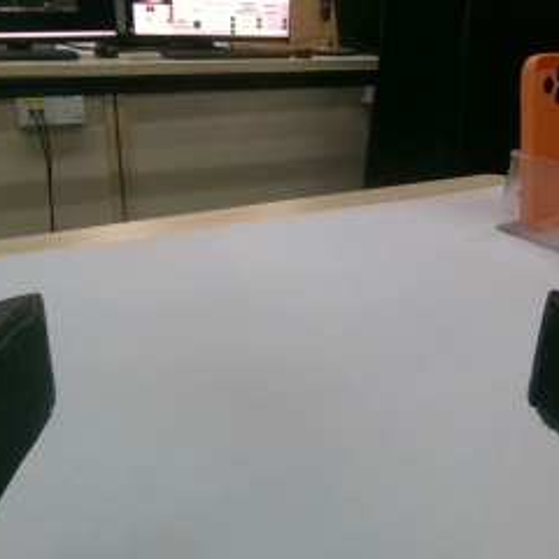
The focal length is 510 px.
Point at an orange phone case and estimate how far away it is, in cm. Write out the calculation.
Location: (553, 73)
Edges: (544, 225), (554, 55)
Span in pixels = sqrt((554 - 544)**2 + (225 - 55)**2) = 170 px
Actual span ~ 15.1 cm
Depth = focal length * actual span / span in pixels = 510 * 15.1 / 170 = 45.3 cm
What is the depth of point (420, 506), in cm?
20.3
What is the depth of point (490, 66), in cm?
133.3
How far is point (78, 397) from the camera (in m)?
0.258
